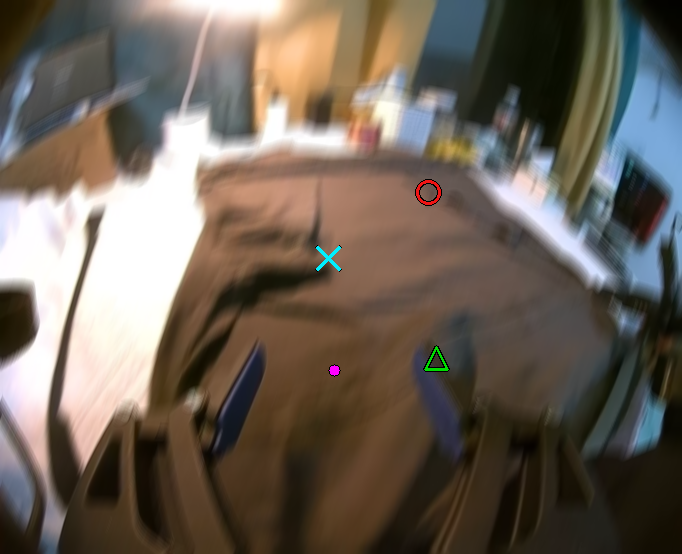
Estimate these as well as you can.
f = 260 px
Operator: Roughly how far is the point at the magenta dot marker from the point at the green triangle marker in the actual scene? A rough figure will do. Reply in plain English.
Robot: Estimated: 3 inches.
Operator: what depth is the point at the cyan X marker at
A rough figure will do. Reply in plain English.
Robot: 9 inches from the camera.
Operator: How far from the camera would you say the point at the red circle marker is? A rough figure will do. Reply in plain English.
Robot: Estimated at 14 inches.
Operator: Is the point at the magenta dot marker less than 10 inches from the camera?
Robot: yes
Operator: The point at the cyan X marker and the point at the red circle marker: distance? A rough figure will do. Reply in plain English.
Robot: approx 9 inches
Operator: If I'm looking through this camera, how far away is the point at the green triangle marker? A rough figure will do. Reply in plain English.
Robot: Around 4 inches.
